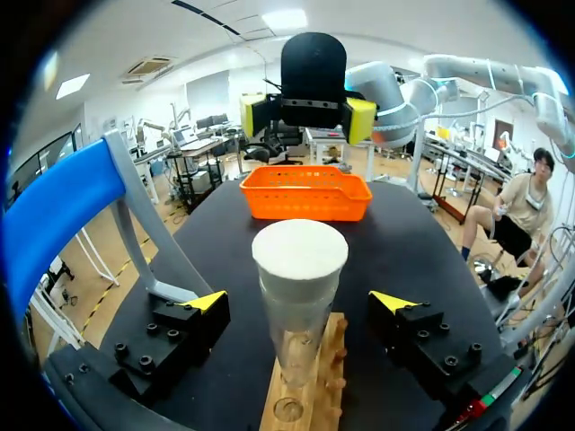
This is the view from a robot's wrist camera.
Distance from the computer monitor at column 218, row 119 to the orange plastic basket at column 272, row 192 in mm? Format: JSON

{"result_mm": 5630}

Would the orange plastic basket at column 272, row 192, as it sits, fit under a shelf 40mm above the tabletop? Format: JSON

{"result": false}

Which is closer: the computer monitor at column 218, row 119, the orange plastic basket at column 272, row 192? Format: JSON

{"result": "orange plastic basket"}

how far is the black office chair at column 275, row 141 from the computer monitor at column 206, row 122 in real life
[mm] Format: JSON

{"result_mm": 3938}

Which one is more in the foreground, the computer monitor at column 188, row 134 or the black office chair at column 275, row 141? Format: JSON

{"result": "computer monitor"}

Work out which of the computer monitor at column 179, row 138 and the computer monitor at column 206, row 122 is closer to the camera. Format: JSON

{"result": "computer monitor at column 179, row 138"}

